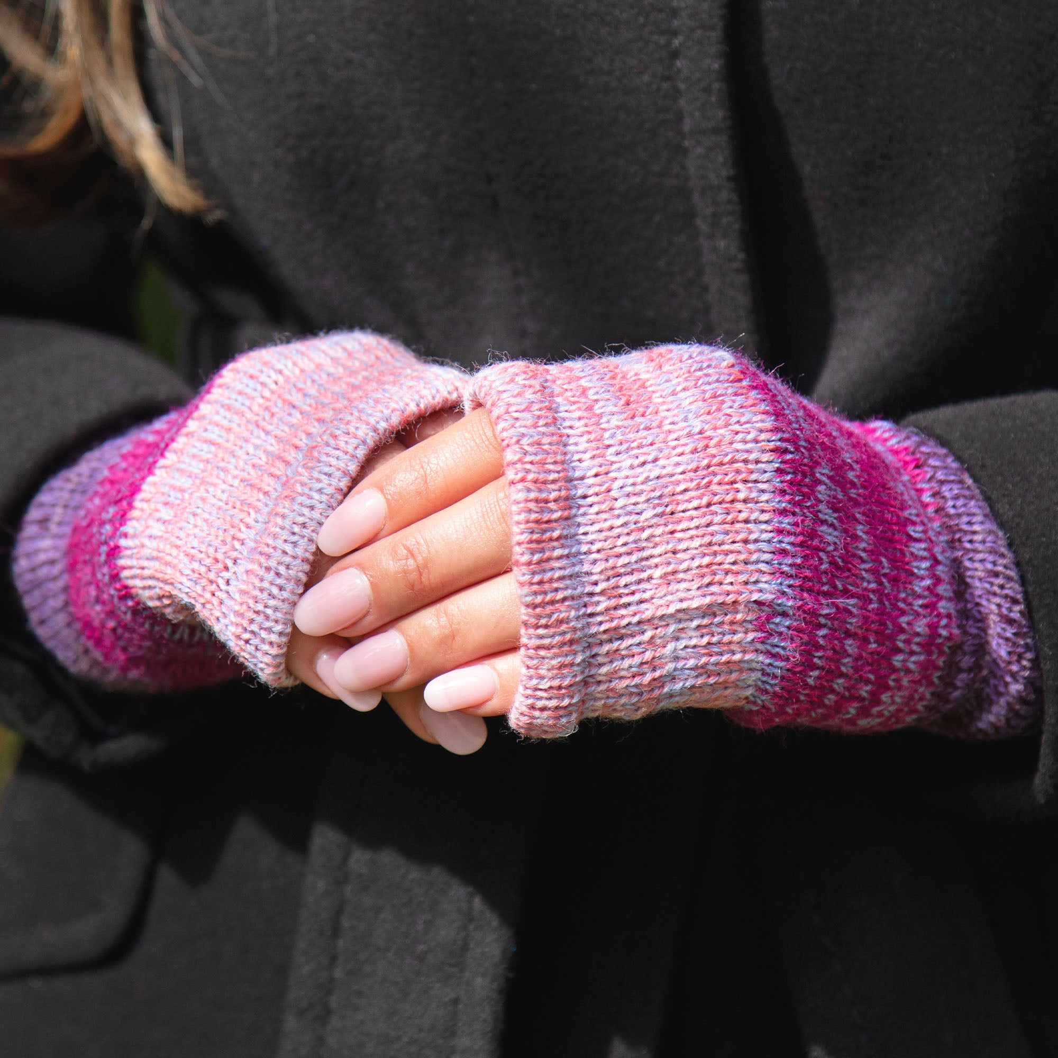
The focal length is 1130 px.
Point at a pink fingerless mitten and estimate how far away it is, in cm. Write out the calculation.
Position in the image: (746, 553)
Opposite edges: (504, 464), (1033, 655)
Apparent size = √((1033 − 504)² + (655 − 464)²) = 562 px
Real size ≈ 15.5 cm
Distance = focal length × real size ÷ apparent size = 1130 × 15.5 ÷ 562 = 31.2 cm
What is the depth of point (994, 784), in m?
0.36
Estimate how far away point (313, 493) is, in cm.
31.8
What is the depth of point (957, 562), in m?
0.34
